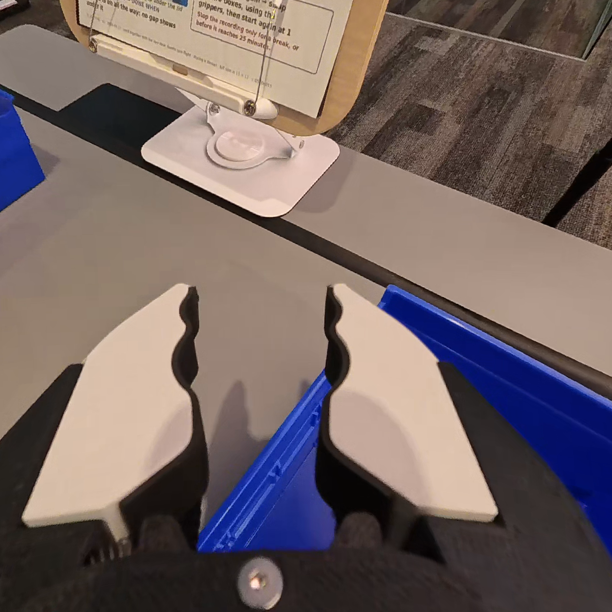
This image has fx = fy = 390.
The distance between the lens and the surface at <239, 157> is 0.488 metres.
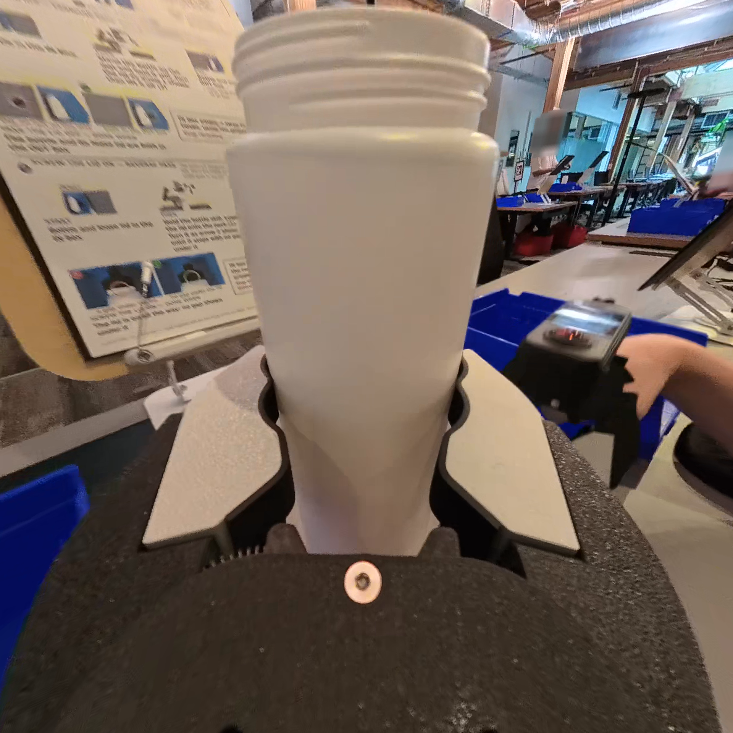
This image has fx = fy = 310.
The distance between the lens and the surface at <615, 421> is 0.225 metres.
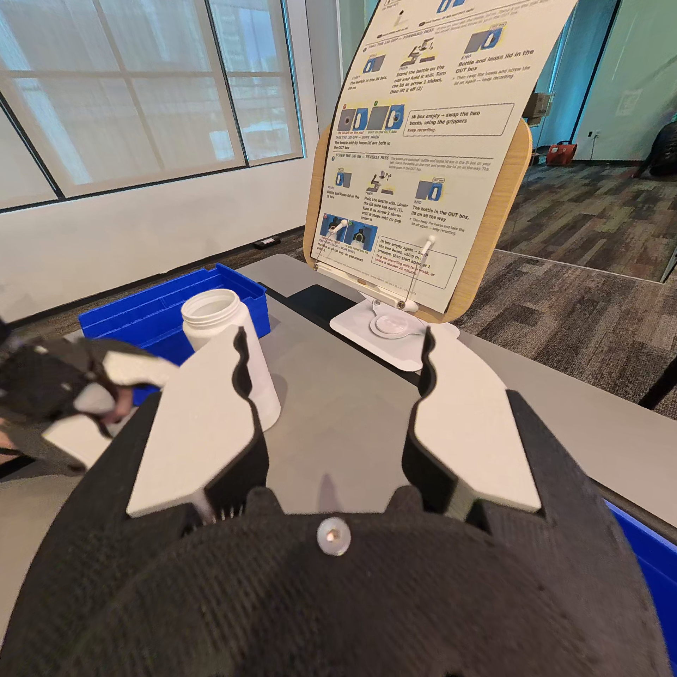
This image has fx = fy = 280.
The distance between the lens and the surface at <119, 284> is 2.517 metres.
